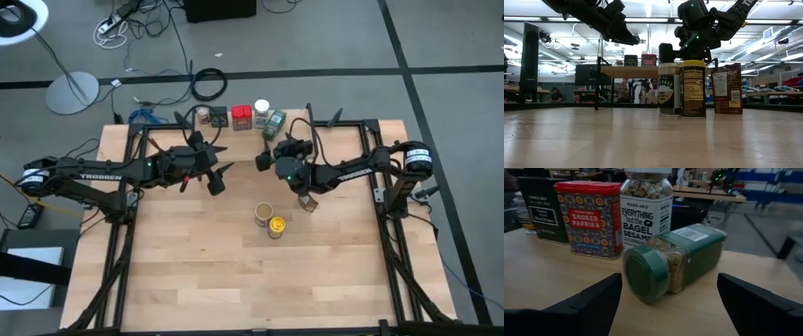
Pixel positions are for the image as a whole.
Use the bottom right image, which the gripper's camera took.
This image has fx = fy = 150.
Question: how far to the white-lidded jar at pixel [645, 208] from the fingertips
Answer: about 2.6 inches

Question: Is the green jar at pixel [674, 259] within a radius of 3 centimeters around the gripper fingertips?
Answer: yes

